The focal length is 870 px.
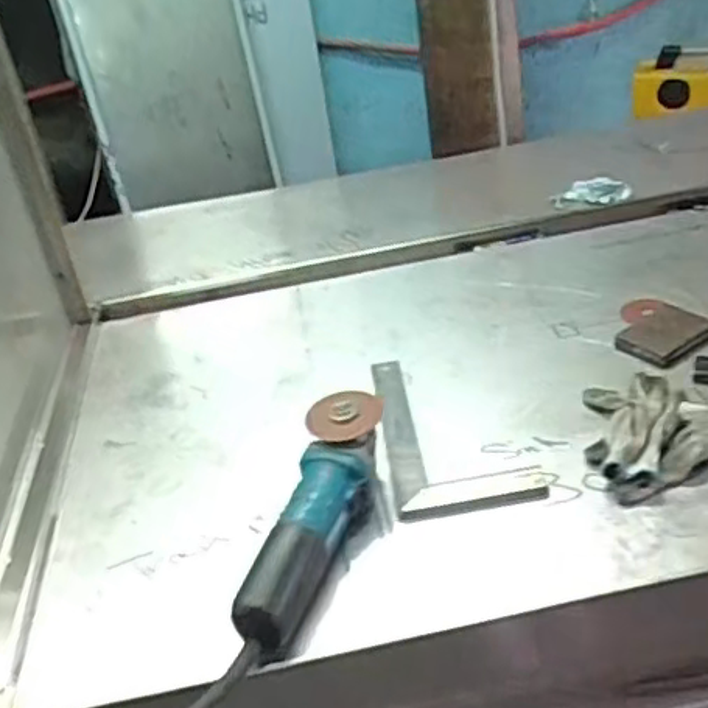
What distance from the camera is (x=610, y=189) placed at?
1.381 m

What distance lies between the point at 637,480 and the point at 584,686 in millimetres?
202

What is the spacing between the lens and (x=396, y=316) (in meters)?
1.184

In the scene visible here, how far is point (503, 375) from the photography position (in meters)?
1.051

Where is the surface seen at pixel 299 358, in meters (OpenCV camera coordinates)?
(-0.071, 0.006, 1.126)

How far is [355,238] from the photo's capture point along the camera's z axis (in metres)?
1.537

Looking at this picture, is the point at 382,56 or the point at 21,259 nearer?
the point at 21,259

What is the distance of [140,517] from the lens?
0.918 meters

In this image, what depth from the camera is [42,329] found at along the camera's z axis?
1.166m

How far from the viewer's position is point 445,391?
3.381 feet

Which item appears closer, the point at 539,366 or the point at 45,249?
the point at 539,366

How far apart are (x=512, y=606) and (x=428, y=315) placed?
1.680ft

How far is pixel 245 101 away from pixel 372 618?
1537 millimetres

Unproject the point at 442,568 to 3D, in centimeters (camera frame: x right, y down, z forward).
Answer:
(8.2, 19.9, 80.4)

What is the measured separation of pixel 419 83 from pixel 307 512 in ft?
4.639

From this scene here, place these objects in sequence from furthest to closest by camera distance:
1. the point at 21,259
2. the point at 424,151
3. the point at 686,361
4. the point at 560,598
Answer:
the point at 424,151 → the point at 21,259 → the point at 686,361 → the point at 560,598

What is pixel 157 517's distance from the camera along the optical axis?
0.914 meters

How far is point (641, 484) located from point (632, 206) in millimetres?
612

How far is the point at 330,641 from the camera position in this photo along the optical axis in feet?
2.467

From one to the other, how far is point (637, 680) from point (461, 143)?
1.276 metres

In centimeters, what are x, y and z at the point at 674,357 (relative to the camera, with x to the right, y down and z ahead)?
(37.8, 0.4, 101.6)

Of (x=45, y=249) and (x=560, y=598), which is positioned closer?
(x=560, y=598)

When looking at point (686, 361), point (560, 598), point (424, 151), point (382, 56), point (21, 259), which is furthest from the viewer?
point (424, 151)
